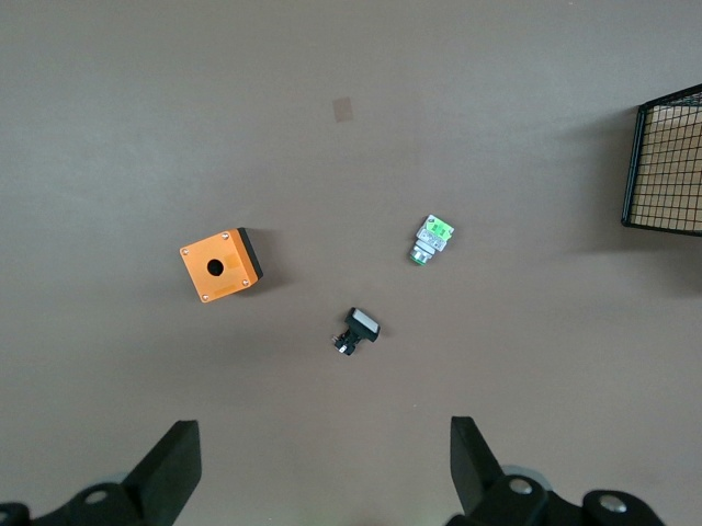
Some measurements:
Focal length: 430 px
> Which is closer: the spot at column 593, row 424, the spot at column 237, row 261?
Looks like the spot at column 237, row 261.
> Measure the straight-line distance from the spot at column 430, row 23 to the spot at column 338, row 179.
Roughly 9.0 inches.
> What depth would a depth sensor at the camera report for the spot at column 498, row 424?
That's 25.0 inches.
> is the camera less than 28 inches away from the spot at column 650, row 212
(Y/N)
Y
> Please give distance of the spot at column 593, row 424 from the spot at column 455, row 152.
It's about 17.7 inches.
